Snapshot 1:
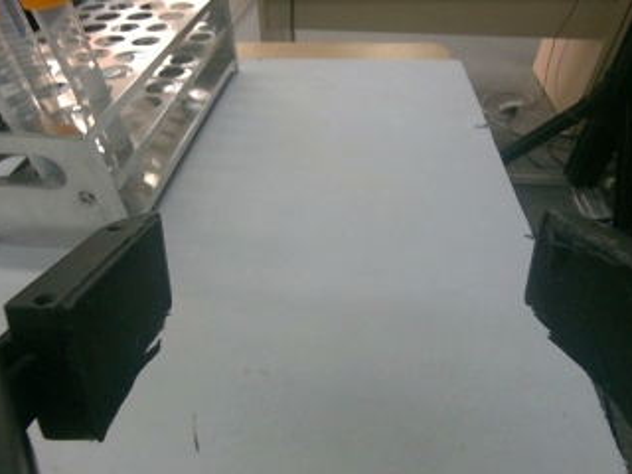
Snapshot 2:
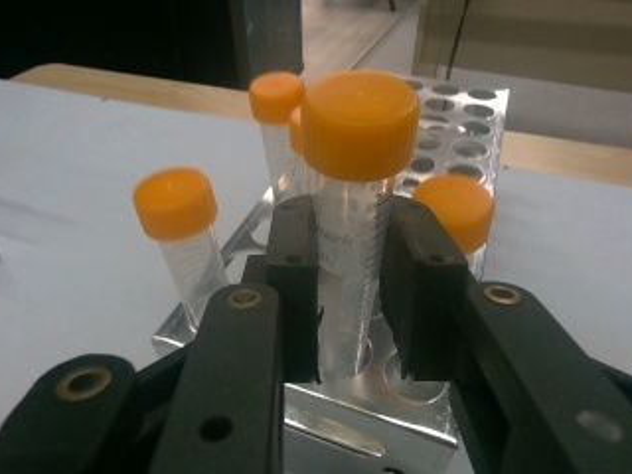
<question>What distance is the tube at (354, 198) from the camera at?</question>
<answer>Approximately 0.07 m</answer>
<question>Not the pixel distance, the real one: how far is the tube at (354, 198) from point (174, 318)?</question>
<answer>Approximately 0.10 m</answer>
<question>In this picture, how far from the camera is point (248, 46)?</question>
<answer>Approximately 1.51 m</answer>
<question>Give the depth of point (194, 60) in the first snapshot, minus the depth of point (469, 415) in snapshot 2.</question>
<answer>0.25 m</answer>
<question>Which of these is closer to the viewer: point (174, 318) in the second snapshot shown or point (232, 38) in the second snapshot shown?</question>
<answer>Point (174, 318) in the second snapshot shown</answer>
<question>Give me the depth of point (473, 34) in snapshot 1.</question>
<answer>Approximately 1.46 m</answer>
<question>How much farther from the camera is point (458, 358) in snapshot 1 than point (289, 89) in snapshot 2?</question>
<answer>0.03 m</answer>
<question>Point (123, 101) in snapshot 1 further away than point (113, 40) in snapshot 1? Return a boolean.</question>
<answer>False</answer>
